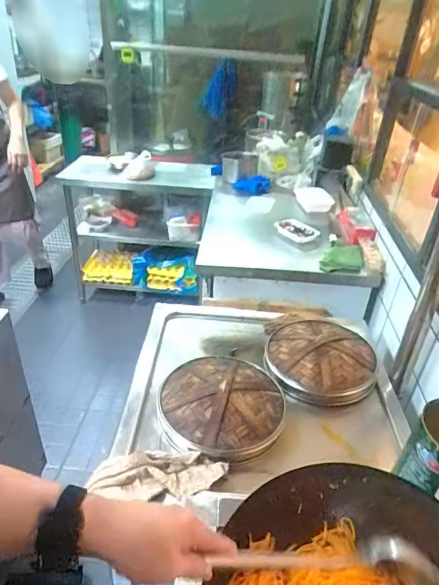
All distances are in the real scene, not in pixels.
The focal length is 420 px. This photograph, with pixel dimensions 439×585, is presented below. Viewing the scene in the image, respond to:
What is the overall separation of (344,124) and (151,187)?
984 mm

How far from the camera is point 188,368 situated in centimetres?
102.7

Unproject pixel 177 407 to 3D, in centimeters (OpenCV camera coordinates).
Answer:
(-9.1, 24.7, 90.6)

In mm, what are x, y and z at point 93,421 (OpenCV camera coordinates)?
(-524, 537, 1755)

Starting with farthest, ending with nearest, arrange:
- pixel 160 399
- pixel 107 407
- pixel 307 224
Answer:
pixel 107 407
pixel 307 224
pixel 160 399

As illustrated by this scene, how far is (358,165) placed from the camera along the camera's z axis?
5.901 ft

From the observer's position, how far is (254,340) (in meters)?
1.200

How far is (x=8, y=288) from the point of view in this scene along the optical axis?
92.50 inches

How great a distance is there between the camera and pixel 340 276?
1380 mm

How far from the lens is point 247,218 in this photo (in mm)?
1755

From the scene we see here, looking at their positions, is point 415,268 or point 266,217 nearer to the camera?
point 415,268

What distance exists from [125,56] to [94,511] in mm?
2322

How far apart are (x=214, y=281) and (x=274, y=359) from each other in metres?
0.430

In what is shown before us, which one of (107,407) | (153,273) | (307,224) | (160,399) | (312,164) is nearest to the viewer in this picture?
(160,399)

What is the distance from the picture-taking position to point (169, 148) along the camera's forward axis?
248.9 cm

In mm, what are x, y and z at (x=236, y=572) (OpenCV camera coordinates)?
(23, 376, 565)

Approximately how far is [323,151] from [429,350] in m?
1.340

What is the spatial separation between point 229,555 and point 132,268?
6.494 feet

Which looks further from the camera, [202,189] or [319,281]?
[202,189]

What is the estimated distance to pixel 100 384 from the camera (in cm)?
190.9

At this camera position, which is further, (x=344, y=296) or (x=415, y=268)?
(x=344, y=296)

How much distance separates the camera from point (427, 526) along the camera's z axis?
592 millimetres

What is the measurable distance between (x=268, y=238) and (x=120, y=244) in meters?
0.939
